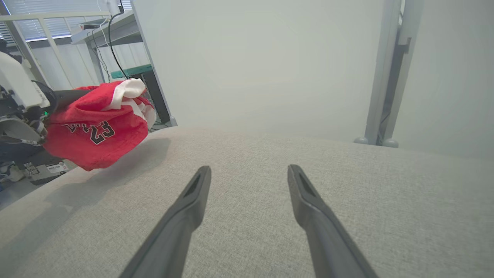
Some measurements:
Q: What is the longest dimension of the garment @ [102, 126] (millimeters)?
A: 165 millimeters, roughly.
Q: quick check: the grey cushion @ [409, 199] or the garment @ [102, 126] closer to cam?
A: The grey cushion is closest.
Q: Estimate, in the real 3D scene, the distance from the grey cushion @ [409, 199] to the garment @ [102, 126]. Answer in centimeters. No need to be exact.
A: I get 42 centimeters.
